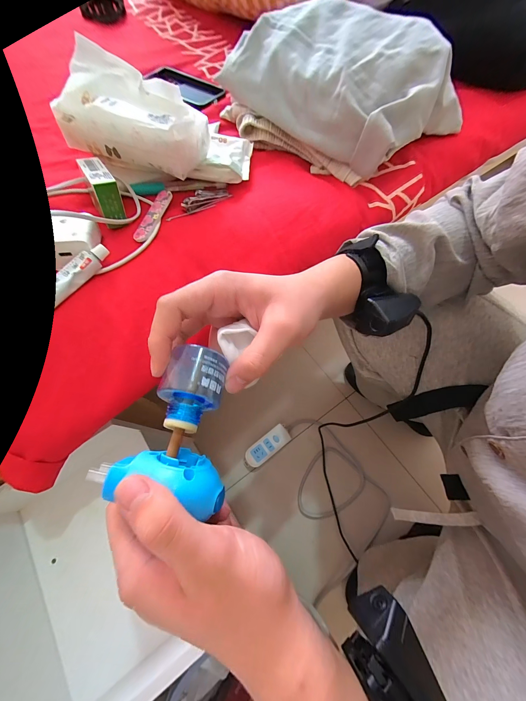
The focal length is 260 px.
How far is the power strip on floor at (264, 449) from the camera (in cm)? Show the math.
Edge pixels: (245, 464), (287, 430)
Actual size ≈ 14.3 cm
Size in pixels = sqrt((287 - 245)^2 + (464 - 430)^2) = 54 px
Depth = focal length * actual size / size in pixels = 260 * 14.3 / 54 = 68.9 cm
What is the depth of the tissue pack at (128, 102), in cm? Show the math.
Edge pixels: (64, 84), (203, 160)
Actual size ≈ 19.4 cm
Size in pixels = sqrt((203 - 64)^2 + (160 - 84)^2) = 158 px
Depth = focal length * actual size / size in pixels = 260 * 19.4 / 158 = 31.9 cm
